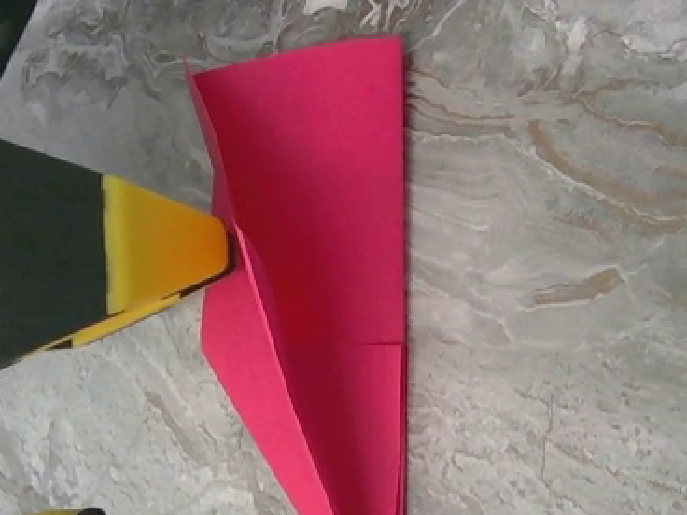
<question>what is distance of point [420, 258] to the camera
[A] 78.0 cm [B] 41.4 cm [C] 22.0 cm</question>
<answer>C</answer>
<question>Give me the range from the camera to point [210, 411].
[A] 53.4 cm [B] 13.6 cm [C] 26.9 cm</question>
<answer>C</answer>
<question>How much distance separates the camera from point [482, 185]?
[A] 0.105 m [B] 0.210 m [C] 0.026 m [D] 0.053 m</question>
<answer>B</answer>
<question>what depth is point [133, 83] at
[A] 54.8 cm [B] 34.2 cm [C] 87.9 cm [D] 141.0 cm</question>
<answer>B</answer>
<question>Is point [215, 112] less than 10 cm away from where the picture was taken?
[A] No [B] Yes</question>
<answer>A</answer>
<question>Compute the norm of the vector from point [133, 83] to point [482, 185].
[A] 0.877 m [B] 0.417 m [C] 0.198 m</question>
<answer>C</answer>
